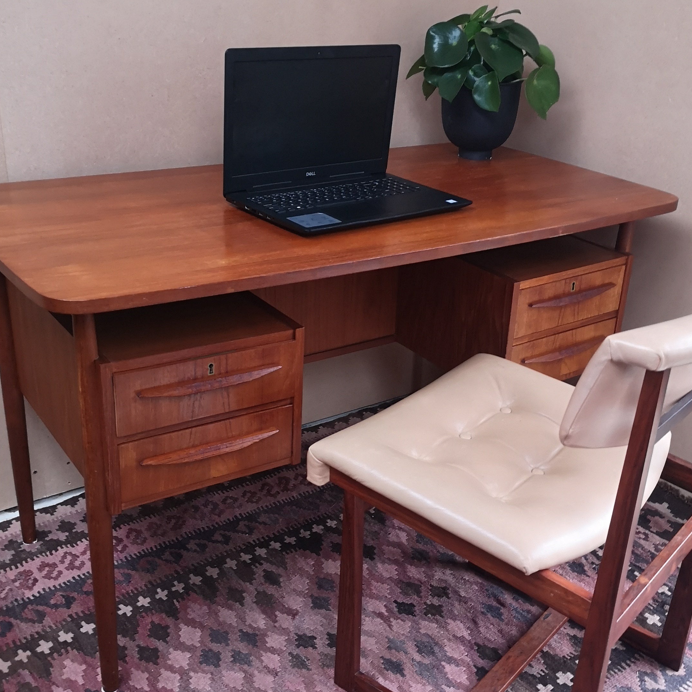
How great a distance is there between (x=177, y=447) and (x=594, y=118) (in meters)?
1.28

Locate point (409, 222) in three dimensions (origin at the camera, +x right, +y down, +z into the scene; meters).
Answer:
(0.11, -0.21, 1.49)

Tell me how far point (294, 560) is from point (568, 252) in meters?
0.86

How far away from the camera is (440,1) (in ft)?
6.69

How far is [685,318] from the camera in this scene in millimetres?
930

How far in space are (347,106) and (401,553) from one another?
0.90 m

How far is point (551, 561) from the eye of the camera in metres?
1.08

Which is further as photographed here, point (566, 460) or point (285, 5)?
point (285, 5)

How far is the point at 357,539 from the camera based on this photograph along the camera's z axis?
1334 millimetres

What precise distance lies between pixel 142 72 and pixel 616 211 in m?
0.95

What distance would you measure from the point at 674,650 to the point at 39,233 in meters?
1.28

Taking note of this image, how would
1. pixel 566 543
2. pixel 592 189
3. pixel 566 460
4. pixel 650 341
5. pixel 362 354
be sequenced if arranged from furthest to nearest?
1. pixel 362 354
2. pixel 592 189
3. pixel 566 460
4. pixel 566 543
5. pixel 650 341

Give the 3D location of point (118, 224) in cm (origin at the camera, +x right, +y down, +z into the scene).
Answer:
(-36, -19, 139)

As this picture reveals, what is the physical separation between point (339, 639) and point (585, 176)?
115 centimetres

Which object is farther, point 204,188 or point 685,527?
point 204,188

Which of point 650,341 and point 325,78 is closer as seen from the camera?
point 650,341

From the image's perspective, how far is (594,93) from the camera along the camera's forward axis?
1987 mm

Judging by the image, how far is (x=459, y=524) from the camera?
3.71 ft

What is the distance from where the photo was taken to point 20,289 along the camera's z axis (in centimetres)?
116

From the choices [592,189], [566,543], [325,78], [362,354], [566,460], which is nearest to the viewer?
[566,543]

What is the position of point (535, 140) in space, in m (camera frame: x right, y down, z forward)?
(0.47, -0.51, 2.16)

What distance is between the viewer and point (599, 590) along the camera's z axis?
106cm

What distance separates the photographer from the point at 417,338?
1972mm
